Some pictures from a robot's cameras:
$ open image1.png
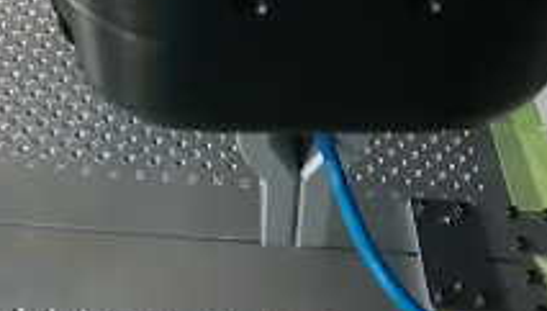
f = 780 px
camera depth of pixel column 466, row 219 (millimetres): 604
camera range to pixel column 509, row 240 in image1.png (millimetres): 601
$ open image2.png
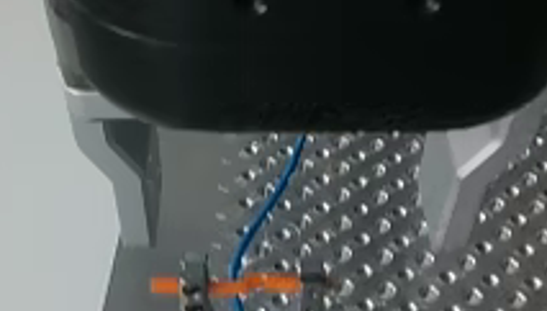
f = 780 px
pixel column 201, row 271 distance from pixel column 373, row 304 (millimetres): 211
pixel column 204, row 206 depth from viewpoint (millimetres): 403
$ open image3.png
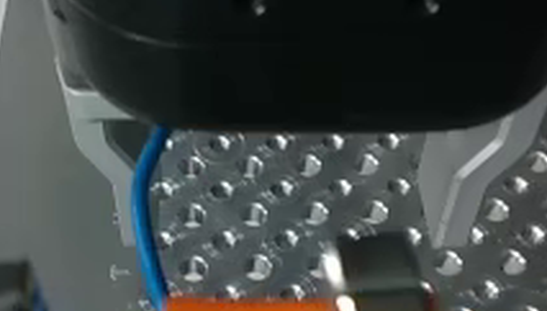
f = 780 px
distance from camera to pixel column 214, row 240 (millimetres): 248
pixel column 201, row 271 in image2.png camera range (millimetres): 168
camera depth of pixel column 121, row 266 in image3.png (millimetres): 239
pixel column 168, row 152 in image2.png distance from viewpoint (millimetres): 432
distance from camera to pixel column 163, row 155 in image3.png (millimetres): 268
